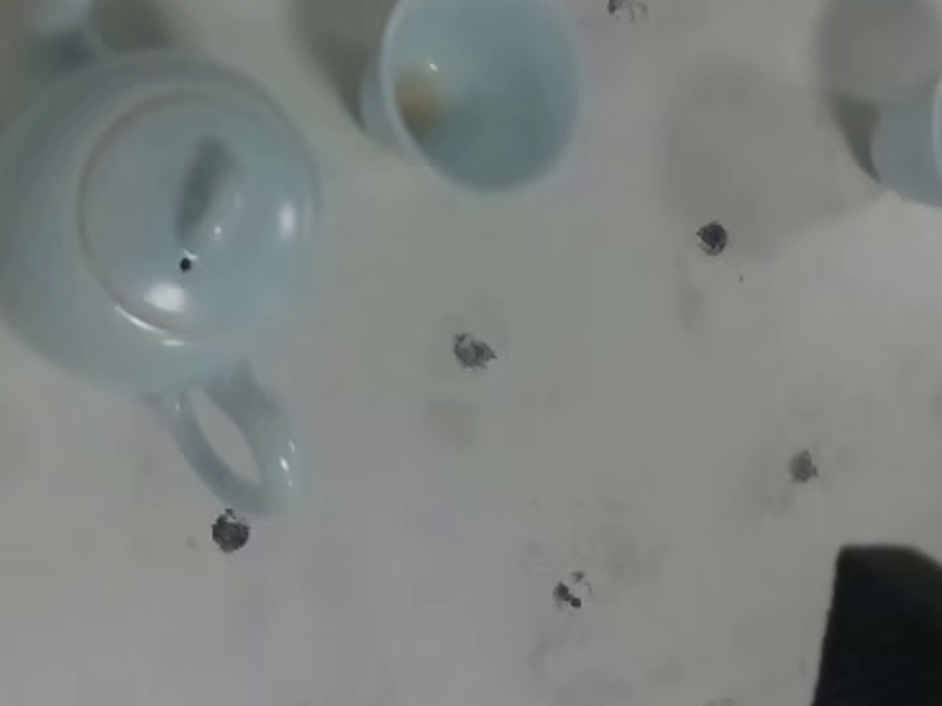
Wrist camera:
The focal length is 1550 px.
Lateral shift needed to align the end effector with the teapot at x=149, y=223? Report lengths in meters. The TCP must translate sideways to align with the teapot at x=149, y=223, by 0.027 meters to the left.
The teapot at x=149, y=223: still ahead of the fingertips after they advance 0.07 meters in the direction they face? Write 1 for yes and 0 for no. 1
